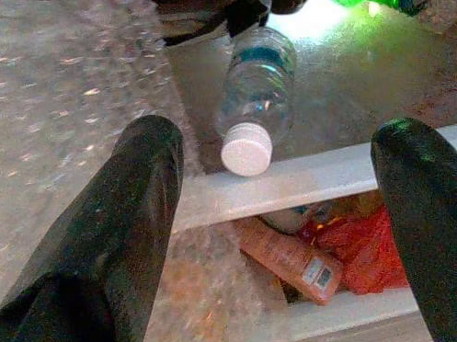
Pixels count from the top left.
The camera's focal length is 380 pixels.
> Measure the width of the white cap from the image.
about 3.3 centimeters
